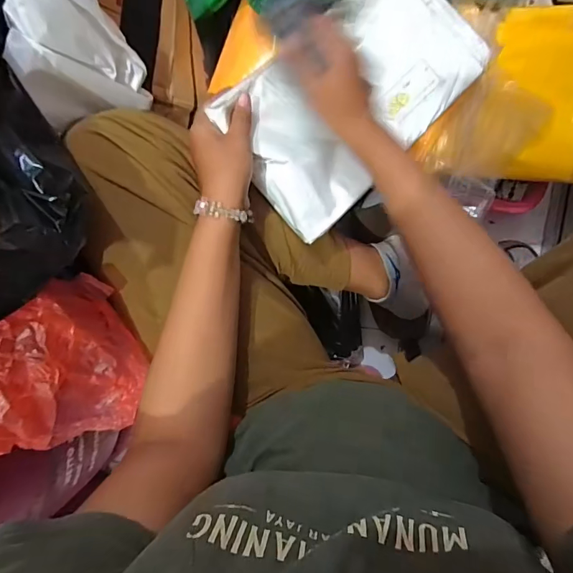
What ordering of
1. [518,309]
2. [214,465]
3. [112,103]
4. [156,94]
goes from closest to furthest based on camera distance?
[518,309] → [214,465] → [112,103] → [156,94]

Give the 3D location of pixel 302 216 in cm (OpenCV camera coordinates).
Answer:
(1.8, -7.4, 41.9)

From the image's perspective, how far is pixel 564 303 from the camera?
328 mm

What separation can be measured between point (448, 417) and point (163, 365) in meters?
0.258

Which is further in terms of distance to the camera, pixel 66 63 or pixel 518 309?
pixel 66 63

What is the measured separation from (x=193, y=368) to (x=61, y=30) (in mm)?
310

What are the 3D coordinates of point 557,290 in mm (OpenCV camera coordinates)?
(239, 3, 332)

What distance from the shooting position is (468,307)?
0.295 m

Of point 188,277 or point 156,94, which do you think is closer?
point 188,277

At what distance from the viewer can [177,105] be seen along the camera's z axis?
487 mm

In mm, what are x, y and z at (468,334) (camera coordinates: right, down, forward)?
(139, 36, 291)

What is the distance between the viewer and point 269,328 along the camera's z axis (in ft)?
1.375

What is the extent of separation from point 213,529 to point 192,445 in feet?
0.394

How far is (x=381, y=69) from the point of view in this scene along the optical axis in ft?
1.463

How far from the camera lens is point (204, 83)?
0.514 metres

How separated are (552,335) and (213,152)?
0.997 ft

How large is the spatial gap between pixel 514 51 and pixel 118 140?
1.550ft

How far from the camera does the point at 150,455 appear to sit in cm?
31.5

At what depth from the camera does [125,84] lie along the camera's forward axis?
41.6 cm

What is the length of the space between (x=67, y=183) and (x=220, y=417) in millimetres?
222

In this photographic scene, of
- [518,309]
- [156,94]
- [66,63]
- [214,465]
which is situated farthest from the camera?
[156,94]

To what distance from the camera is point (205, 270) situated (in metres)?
0.353

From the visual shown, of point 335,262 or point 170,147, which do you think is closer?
point 170,147
